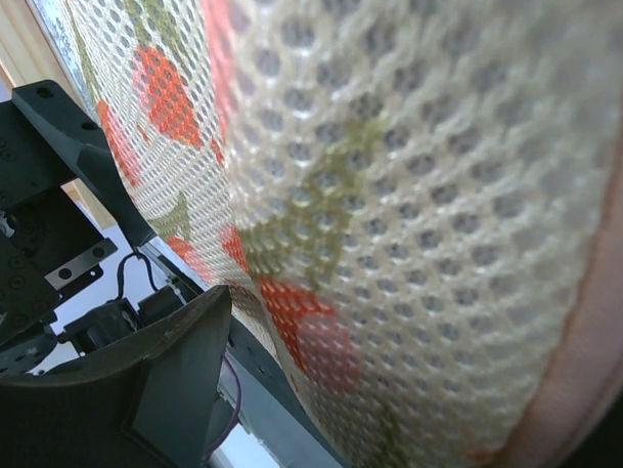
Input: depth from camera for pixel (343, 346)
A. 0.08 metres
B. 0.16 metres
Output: A
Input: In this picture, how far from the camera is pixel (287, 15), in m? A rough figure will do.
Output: 0.05 metres
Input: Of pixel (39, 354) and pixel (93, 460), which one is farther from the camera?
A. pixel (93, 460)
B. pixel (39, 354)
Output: B
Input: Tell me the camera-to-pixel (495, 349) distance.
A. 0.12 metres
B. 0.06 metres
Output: B
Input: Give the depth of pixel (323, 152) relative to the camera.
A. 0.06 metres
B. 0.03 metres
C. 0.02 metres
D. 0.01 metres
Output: A
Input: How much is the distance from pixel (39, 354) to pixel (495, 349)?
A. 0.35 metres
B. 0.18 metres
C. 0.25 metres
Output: A
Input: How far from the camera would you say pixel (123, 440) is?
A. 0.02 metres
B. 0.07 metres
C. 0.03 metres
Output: B
